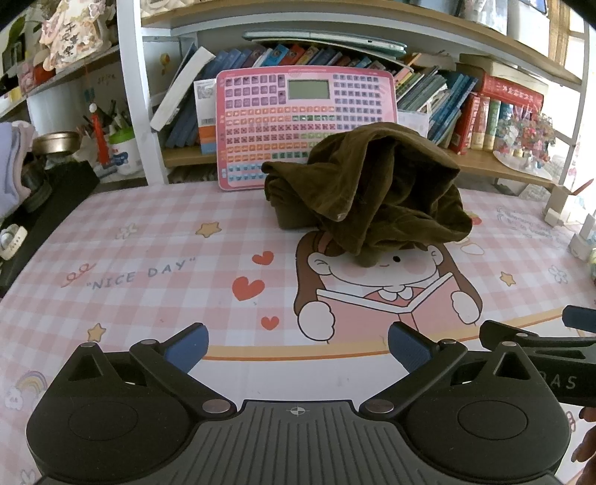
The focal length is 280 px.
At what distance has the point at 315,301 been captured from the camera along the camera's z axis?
0.872 ft

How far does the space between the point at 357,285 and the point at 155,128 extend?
0.409 meters

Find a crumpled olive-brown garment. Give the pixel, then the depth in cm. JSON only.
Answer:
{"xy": [369, 194], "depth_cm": 24.9}

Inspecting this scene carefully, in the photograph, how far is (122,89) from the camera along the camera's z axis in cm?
57.2

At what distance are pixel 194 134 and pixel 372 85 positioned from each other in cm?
35.4

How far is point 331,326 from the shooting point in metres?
0.244

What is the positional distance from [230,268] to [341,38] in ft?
1.299

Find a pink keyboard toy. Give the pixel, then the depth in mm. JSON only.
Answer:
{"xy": [306, 123], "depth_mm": 418}

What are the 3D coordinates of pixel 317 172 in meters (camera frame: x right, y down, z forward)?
(0.021, -0.096, 0.306)

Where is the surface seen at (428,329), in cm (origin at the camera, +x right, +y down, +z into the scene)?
(12.1, 6.7, 23.5)

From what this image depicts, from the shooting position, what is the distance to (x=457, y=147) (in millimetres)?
499

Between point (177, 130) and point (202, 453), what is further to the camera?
point (177, 130)

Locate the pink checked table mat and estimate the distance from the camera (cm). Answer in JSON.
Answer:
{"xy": [157, 239], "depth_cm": 34.6}

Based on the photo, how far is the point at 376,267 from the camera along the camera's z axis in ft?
0.987

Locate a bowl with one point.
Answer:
[56,142]

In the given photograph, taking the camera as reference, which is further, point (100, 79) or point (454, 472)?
point (100, 79)

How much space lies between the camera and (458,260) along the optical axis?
1.007 feet

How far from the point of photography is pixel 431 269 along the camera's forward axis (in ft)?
0.971

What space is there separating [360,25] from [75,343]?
734 millimetres

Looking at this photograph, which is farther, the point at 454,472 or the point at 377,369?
the point at 377,369

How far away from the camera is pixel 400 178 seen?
0.282 metres
